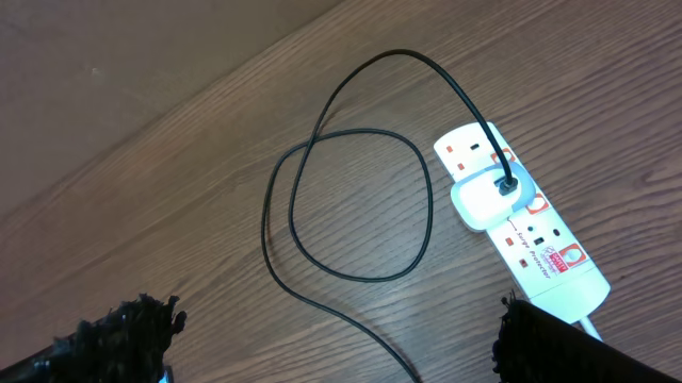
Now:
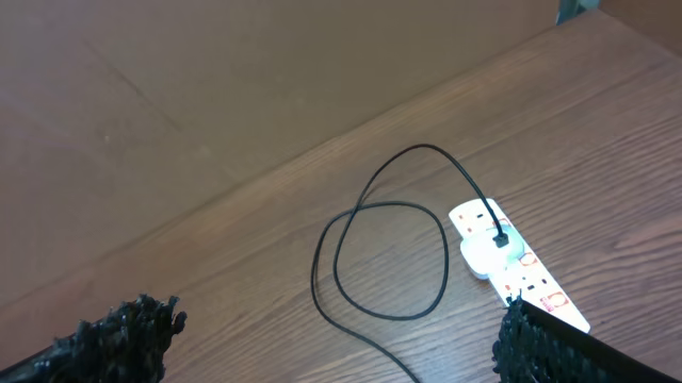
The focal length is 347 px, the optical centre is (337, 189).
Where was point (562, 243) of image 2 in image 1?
[577, 177]
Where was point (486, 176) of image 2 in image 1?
[481, 88]
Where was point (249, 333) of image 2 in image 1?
[196, 302]
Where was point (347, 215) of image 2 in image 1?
[302, 149]
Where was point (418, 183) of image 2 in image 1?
[392, 102]
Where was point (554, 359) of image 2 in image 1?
on the gripper
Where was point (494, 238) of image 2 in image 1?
[497, 183]
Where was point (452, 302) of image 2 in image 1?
[437, 258]
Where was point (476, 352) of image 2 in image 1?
[467, 317]
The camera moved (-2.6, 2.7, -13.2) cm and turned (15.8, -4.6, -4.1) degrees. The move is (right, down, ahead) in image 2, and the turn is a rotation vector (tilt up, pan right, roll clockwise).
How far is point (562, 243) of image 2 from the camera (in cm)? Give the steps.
Match in image 1: (577, 177)
Lens distortion: small
With the camera's turn undone = (577, 177) rotated by (-15.8, 4.6, 4.1) degrees = (628, 297)
Disparity in x = 628 - 562 = 66 px
Pixels from centre = 628 - 337 = 291 px
Depth = (focal length · move right - pixels from centre · move ahead) / disparity = (347 · (-2.6) - 291 · (-13.2)) / 66 = (-902.2 - (-3841.2)) / 66 = 2939 / 66 = 44.5 cm
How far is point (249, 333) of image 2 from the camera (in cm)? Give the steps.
Match in image 1: (196, 302)
Lens distortion: small
With the camera's turn undone = (196, 302) rotated by (-15.8, 4.6, 4.1) degrees = (199, 404)
Disparity in y = 404 - 333 = 71 px
Pixels from centre = 404 - 189 = 215 px
Depth = (focal length · move down - pixels from centre · move ahead) / disparity = (347 · 2.7 - 215 · (-13.2)) / 71 = (936.9 - (-2838)) / 71 = 3774.9 / 71 = 53.2 cm
